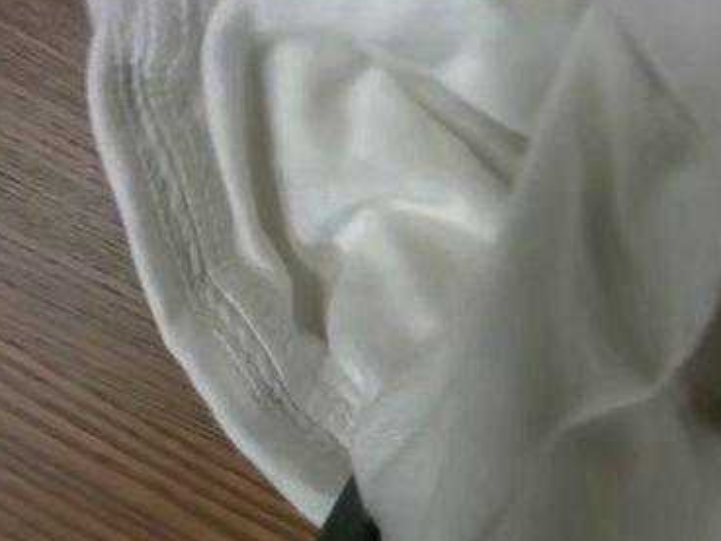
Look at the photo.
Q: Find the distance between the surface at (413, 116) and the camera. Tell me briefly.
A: Close to 3.9 in.
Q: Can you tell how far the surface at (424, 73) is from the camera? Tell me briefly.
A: Roughly 3.8 in.
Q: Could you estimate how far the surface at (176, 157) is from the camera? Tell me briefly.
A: It's roughly 4.3 in from the lens.
